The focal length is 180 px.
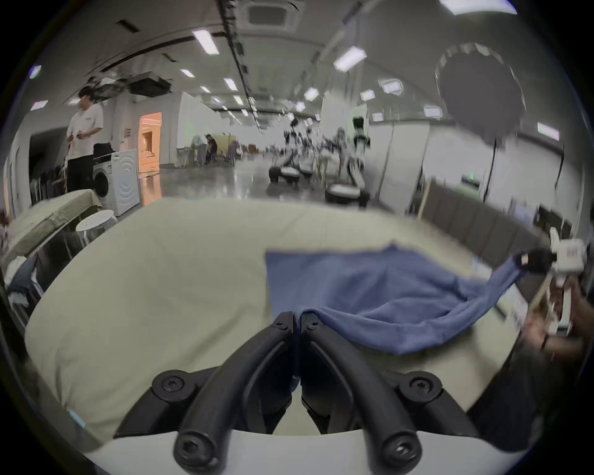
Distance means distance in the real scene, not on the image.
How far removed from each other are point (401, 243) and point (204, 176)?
198.27 inches

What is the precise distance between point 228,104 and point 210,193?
6.21 metres

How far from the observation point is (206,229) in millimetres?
613

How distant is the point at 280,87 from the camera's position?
19.782ft

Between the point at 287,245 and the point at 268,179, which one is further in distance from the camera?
the point at 268,179

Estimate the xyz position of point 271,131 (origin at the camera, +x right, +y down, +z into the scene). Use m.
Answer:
(-1.134, -4.745, 6.858)

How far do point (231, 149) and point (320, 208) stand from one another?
6705 mm

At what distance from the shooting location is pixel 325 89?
16.635ft

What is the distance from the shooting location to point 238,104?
6.02 metres

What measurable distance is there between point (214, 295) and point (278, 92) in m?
8.94

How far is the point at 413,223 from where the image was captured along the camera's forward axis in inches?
42.88

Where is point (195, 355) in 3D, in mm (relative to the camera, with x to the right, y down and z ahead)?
(-166, 191, 214)

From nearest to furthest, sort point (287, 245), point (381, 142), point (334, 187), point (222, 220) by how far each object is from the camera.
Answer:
point (287, 245), point (222, 220), point (334, 187), point (381, 142)

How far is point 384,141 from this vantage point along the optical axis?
3123 mm

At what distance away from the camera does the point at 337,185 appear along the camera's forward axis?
270.5 cm

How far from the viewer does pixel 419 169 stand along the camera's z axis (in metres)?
2.29

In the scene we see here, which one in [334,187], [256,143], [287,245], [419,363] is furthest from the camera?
[256,143]

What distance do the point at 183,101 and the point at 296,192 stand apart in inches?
241.75

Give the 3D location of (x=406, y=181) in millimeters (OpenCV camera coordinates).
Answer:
(1942, -1012, 2642)

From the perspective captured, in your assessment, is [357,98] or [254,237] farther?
[357,98]

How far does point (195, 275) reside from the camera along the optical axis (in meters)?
0.39

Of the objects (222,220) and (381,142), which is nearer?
(222,220)

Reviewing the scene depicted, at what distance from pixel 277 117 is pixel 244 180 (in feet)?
15.34
